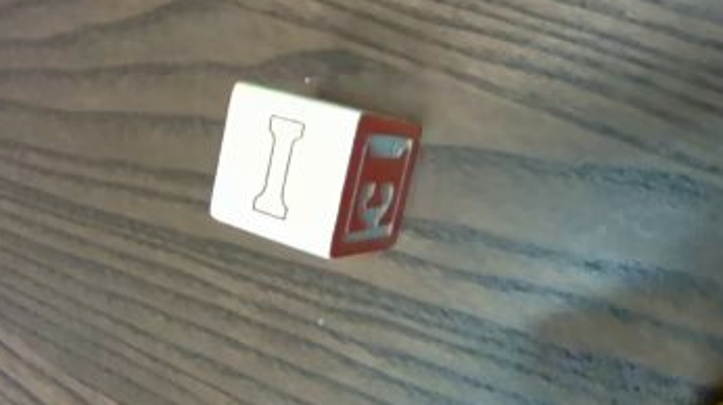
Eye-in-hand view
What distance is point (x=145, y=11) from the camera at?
about 7.7 inches
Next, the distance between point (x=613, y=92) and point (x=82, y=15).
about 6.0 inches
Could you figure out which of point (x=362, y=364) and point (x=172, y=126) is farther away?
point (x=172, y=126)
